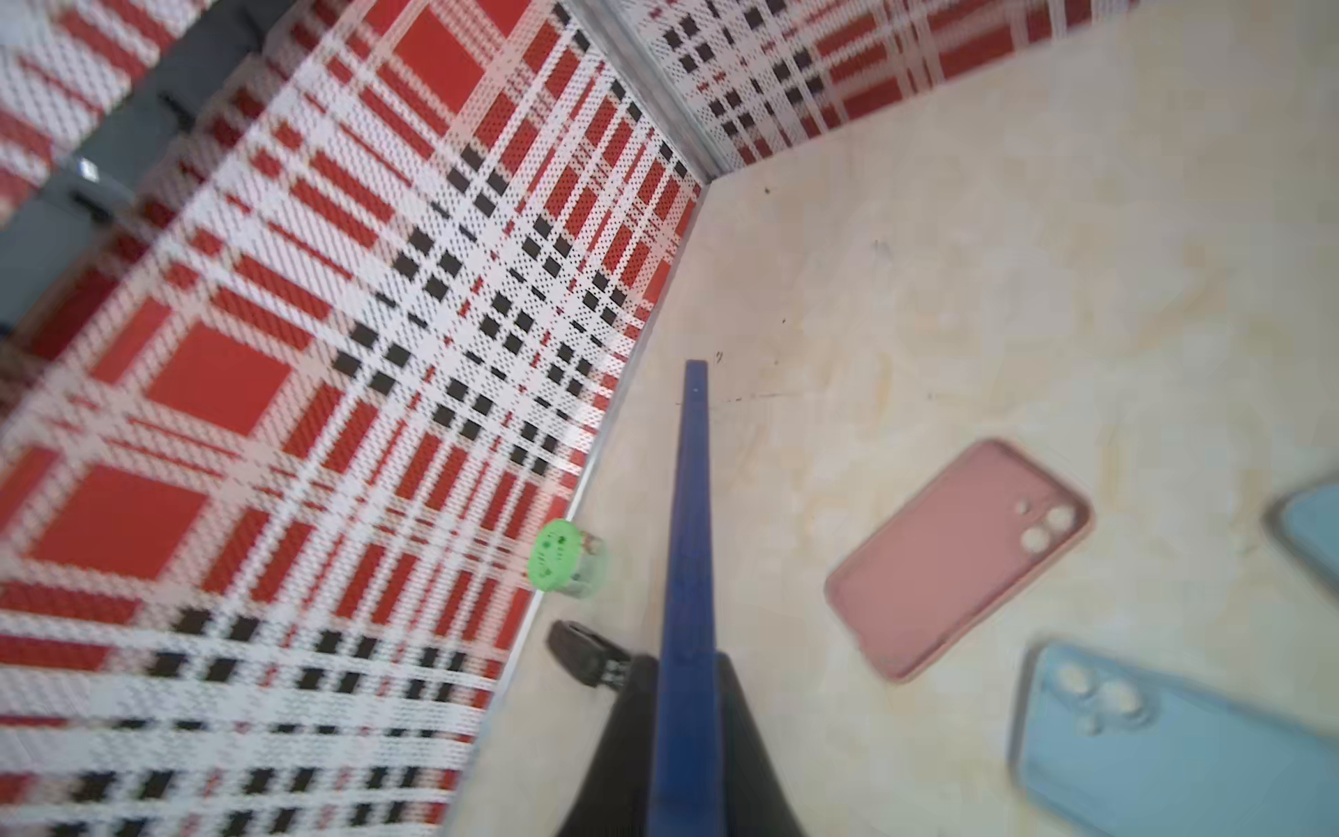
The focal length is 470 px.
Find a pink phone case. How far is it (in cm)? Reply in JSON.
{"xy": [950, 556], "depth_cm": 29.9}
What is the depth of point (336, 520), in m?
0.45
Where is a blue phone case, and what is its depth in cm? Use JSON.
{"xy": [1178, 765], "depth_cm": 20.5}
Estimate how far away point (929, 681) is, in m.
0.28
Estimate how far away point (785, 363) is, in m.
0.46
